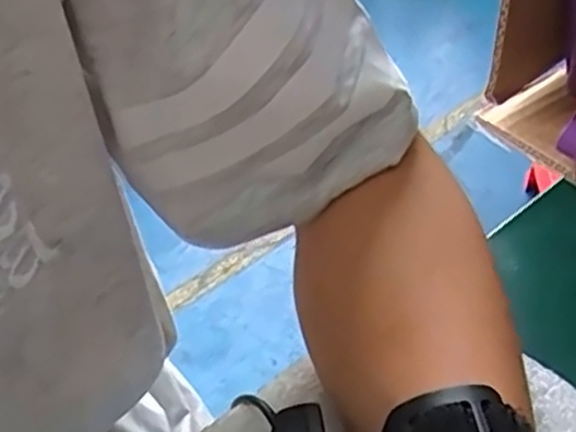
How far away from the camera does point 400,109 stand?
28.8cm

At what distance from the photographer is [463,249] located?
27.2 centimetres

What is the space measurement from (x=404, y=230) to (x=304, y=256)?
4.7cm

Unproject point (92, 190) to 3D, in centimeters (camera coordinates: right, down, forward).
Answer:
(-6.5, -0.9, 26.4)

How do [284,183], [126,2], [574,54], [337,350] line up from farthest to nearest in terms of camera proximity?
[574,54] → [284,183] → [337,350] → [126,2]

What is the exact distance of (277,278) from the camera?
1351mm

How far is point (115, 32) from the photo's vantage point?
236 millimetres

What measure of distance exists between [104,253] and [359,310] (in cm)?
9.5

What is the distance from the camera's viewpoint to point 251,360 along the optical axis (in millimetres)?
1230

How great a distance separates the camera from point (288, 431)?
0.244 meters

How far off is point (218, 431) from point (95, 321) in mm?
62

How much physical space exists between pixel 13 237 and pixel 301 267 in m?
0.109

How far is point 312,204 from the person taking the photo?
0.943 ft

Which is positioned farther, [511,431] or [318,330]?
[318,330]

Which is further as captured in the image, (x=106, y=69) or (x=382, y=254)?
(x=382, y=254)

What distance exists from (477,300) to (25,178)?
0.152 metres

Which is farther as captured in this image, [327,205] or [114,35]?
[327,205]

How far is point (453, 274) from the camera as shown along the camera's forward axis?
262 millimetres

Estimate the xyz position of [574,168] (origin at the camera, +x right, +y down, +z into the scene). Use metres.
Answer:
(0.146, -0.024, 0.376)

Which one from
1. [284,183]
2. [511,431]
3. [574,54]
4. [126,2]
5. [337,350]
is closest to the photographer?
[511,431]

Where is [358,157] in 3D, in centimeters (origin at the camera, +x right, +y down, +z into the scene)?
(2.6, -2.2, 28.3)

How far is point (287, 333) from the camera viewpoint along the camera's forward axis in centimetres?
127.4

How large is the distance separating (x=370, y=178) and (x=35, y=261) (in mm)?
119
